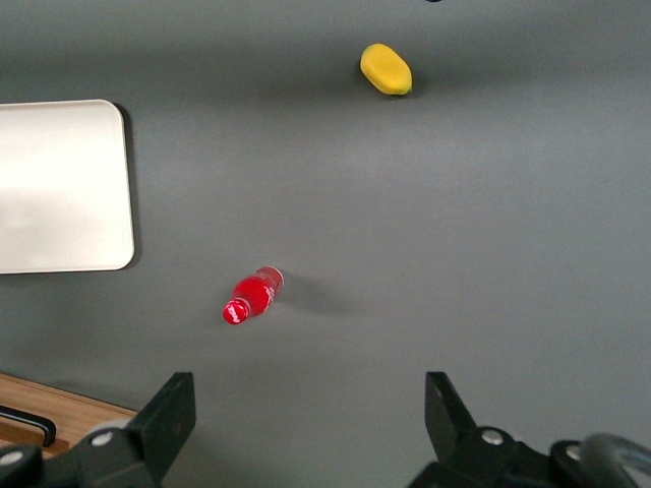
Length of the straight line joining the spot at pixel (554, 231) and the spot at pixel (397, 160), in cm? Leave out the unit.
25.4
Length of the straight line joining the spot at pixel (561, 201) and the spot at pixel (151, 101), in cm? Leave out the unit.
62.7
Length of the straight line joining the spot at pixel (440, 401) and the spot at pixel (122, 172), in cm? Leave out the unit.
63.2
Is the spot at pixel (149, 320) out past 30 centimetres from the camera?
Yep
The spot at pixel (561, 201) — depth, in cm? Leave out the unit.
59.0
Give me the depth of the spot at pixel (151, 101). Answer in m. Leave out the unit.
0.613
